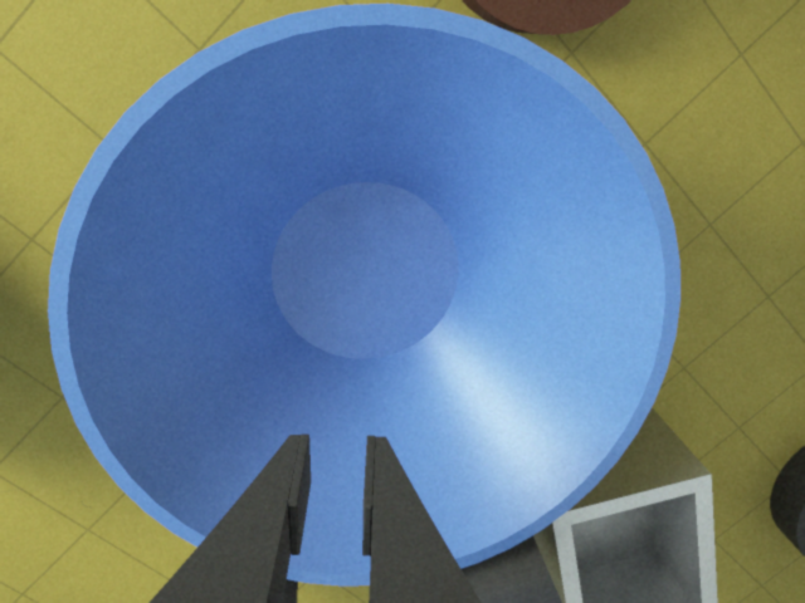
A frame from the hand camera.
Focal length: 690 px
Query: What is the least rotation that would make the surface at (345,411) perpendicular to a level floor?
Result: about 42°
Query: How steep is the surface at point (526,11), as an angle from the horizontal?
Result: about 0°
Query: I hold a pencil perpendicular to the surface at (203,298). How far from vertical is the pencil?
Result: about 48°
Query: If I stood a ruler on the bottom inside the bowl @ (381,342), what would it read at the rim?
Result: about 5.6 centimetres
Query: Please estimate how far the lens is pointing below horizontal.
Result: about 67°
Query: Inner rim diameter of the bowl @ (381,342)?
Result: about 16.5 centimetres
